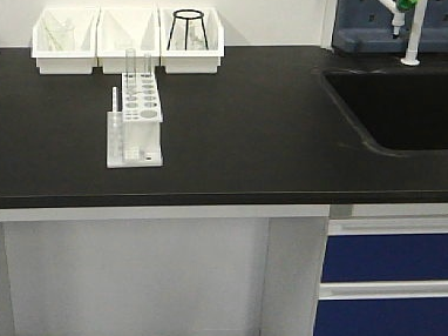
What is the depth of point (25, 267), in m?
1.476
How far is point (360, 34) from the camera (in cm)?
157.2
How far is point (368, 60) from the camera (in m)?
1.535
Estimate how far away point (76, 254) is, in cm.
146.7
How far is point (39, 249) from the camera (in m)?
1.452
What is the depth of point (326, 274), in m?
1.079
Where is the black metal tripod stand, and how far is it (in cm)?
(182, 14), 157.3 cm
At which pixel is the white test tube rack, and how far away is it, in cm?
(134, 133), 105.3 cm
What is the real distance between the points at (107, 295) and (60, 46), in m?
0.671
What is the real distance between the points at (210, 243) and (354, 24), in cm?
72.0
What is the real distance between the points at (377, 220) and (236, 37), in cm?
72.9
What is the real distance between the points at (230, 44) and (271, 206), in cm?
71.6
